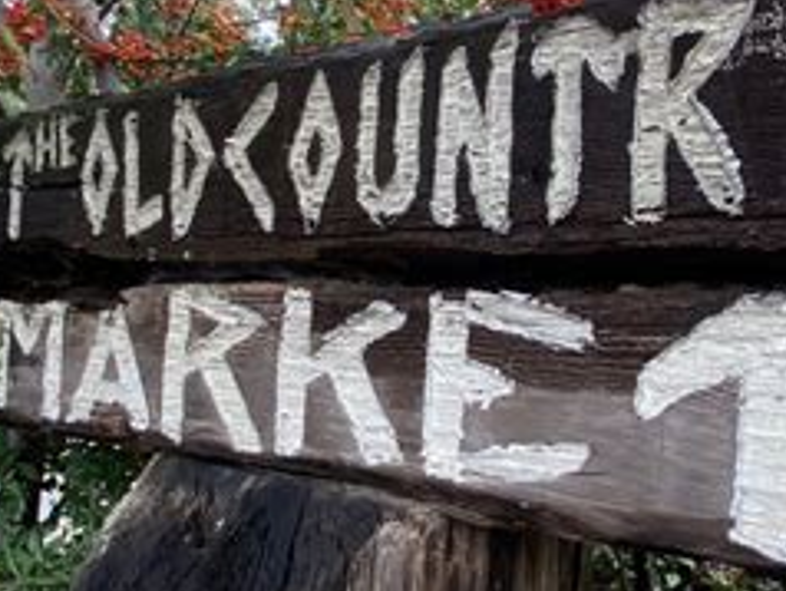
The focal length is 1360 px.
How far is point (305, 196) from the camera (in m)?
0.935
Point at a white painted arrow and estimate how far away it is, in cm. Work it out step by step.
Pixel: (774, 401)
Endpoints: (761, 553), (781, 295)
Size in the image = √((781 - 761)² + (553 - 295)²) = 259 px
True size ≈ 13.4 cm
Depth = focal length × true size / size in the image = 1360 × 13.4 / 259 = 70.4 cm
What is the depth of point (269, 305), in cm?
97.7
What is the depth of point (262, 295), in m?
0.985
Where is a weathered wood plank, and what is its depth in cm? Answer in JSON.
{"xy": [510, 143], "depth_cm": 81.5}
